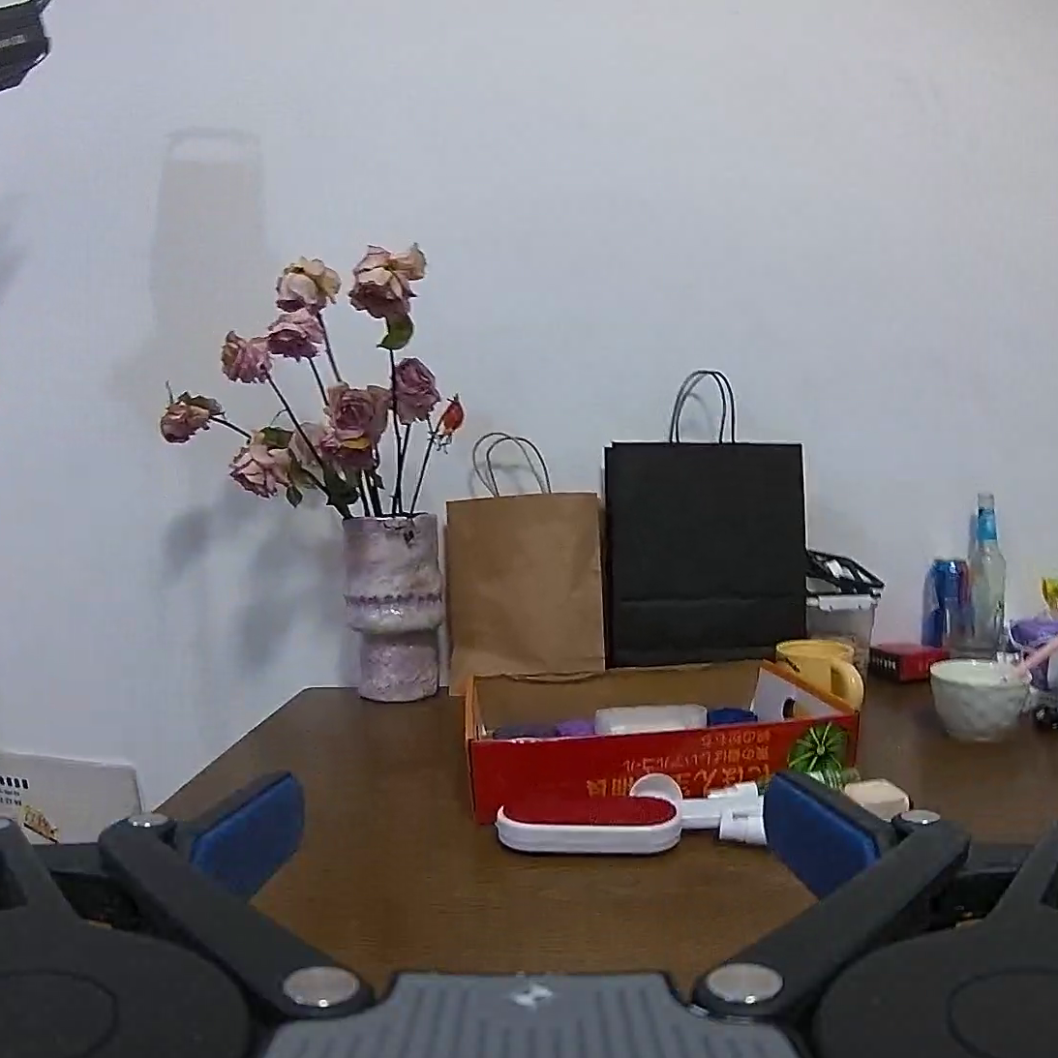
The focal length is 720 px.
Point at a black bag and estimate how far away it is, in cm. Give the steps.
Position in the image: (703, 526)
Opposite edges: (605, 521), (804, 513)
Size in the image = sqrt((804 - 605)^2 + (521 - 513)^2) = 199 px
Actual size: about 25.9 cm
Distance from the camera = focal length * actual size / size in the image = 720 * 25.9 / 199 = 93.7 cm
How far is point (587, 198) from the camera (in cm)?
95.0
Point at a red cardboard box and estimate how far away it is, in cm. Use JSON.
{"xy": [713, 757], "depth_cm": 55.7}
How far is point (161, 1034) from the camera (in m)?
0.05
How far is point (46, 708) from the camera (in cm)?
106.6
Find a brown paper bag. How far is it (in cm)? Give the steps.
Position in the image: (526, 574)
Opposite edges: (446, 564), (600, 559)
Size in the image = sqrt((600 - 446)^2 + (564 - 559)^2) = 154 px
Actual size: about 21.0 cm
Distance from the camera = focal length * actual size / size in the image = 720 * 21.0 / 154 = 98.2 cm
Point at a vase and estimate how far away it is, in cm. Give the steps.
Position in the image: (391, 552)
Opposite edges: (347, 610), (444, 606)
Size in the image = sqrt((444 - 347)^2 + (610 - 606)^2) = 97 px
Actual size: about 12.6 cm
Distance from the camera = focal length * actual size / size in the image = 720 * 12.6 / 97 = 93.5 cm
